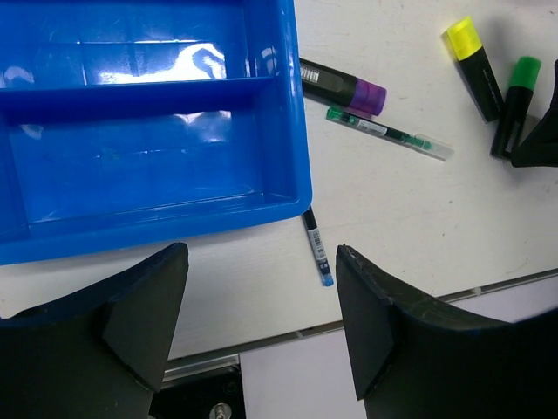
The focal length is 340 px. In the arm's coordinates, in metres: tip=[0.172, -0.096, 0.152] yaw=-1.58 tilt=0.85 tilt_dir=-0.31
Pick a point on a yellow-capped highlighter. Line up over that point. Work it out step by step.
Yellow-capped highlighter: at (464, 38)
Where the gripper would land: (230, 232)
Error right in the image ≈ 0.240 m
Error up in the image ≈ 0.169 m
Image right, in the arm's axes = (cos(yaw), sin(yaw)) = (cos(-1.58), sin(-1.58)) = (-0.009, -1.000)
Image up, in the arm's axes = (-sin(yaw), cos(yaw)) = (1.000, -0.009)
Move = error right × image right + error up × image up = 0.240 × (-0.009, -1.000) + 0.169 × (1.000, -0.009) = (0.167, -0.242) m
Target = tip + move = (0.172, -0.096) + (0.167, -0.242) = (0.339, -0.338) m
Length of the move = √(0.167² + (-0.242)²) = 0.294 m
Lined up already (within 0.02 m)? 0.294 ≥ 0.02, so no
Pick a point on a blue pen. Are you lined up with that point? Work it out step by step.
Blue pen: at (318, 255)
Where the gripper would land: (230, 232)
Error right in the image ≈ 0.096 m
Error up in the image ≈ -0.035 m
Image right, in the arm's axes = (cos(yaw), sin(yaw)) = (cos(-1.58), sin(-1.58)) = (-0.009, -1.000)
Image up, in the arm's axes = (-sin(yaw), cos(yaw)) = (1.000, -0.009)
Move = error right × image right + error up × image up = 0.096 × (-0.009, -1.000) + (-0.035) × (1.000, -0.009) = (-0.036, -0.096) m
Target = tip + move = (0.172, -0.096) + (-0.036, -0.096) = (0.136, -0.192) m
Length of the move = √((-0.036)² + (-0.096)²) = 0.103 m
Lined up (within 0.02 m)? 0.103 ≥ 0.02, so no
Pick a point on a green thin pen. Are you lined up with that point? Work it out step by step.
Green thin pen: at (421, 143)
Where the gripper would land: (230, 232)
Error right in the image ≈ 0.206 m
Error up in the image ≈ 0.070 m
Image right, in the arm's axes = (cos(yaw), sin(yaw)) = (cos(-1.58), sin(-1.58)) = (-0.009, -1.000)
Image up, in the arm's axes = (-sin(yaw), cos(yaw)) = (1.000, -0.009)
Move = error right × image right + error up × image up = 0.206 × (-0.009, -1.000) + 0.070 × (1.000, -0.009) = (0.068, -0.207) m
Target = tip + move = (0.172, -0.096) + (0.068, -0.207) = (0.240, -0.303) m
Length of the move = √(0.068² + (-0.207)²) = 0.218 m
Lined up (within 0.02 m)? 0.218 ≥ 0.02, so no
